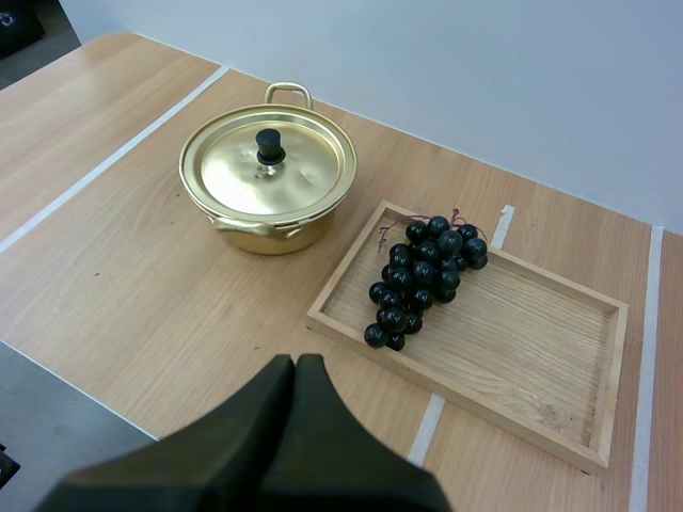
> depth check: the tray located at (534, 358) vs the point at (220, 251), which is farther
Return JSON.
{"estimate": "point at (220, 251)"}
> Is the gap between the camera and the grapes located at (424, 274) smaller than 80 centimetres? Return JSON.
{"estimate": true}
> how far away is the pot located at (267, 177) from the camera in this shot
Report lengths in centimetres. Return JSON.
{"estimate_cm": 38.8}
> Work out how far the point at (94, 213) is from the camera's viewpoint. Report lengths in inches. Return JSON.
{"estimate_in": 17.6}
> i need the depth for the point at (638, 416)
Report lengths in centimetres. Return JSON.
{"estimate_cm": 35.5}
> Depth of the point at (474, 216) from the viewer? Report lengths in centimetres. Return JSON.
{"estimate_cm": 47.7}
